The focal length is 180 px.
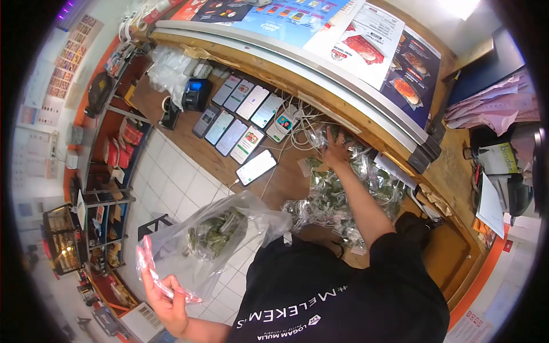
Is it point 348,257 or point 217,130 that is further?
point 217,130

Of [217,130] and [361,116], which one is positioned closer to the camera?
[361,116]

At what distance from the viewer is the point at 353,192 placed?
0.44 m

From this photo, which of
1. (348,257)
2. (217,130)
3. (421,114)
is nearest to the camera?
(421,114)

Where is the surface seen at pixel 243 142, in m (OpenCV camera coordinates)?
(-0.153, -0.123, 0.712)

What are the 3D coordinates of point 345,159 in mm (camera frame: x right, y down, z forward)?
(217, -45, 547)

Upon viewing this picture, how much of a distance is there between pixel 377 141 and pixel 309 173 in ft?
1.30

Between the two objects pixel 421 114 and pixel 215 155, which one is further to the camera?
pixel 215 155

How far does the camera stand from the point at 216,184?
1.63 meters

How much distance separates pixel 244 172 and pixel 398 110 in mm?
2471

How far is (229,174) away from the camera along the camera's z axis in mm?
728

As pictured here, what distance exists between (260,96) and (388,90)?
55.5cm

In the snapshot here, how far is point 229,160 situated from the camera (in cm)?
73.2

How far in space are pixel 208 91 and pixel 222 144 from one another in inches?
11.41

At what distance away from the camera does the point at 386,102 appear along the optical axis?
254 mm

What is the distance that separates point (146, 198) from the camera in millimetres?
1812

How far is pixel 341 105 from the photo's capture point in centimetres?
28.5

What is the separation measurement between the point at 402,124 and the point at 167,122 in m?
0.96

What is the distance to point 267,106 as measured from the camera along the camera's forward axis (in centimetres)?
70.4

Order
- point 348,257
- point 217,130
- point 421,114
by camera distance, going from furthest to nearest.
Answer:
point 217,130 > point 348,257 > point 421,114

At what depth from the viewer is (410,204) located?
0.62 m

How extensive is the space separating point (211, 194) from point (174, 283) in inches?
59.54

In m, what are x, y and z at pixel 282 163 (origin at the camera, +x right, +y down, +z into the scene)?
(0.008, -0.036, 0.693)
